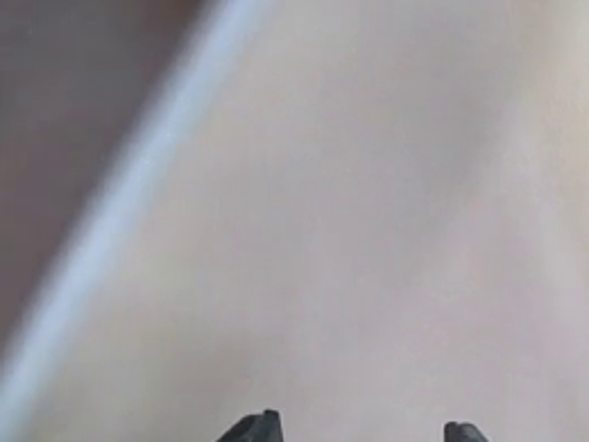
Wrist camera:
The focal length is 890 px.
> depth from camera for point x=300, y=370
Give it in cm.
About 23.2 cm from the camera.
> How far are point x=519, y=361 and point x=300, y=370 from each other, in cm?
About 6.2 cm apart.
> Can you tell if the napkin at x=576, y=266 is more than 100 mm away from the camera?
yep
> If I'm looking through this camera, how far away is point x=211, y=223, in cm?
About 23.1 cm.
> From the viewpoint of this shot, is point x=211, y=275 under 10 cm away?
nope
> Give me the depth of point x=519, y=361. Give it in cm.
It's roughly 24.0 cm from the lens.
